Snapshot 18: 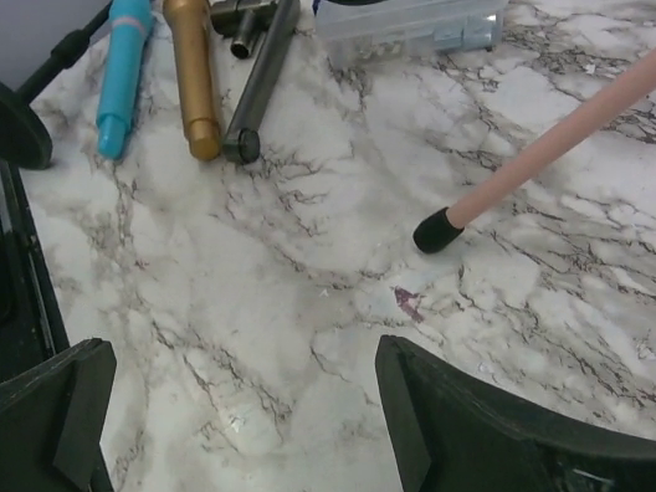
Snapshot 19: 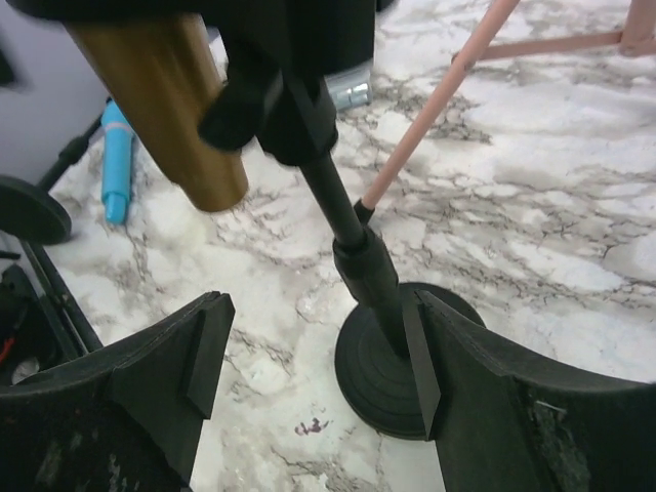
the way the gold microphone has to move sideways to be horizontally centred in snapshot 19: right.
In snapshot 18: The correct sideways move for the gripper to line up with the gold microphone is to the left.
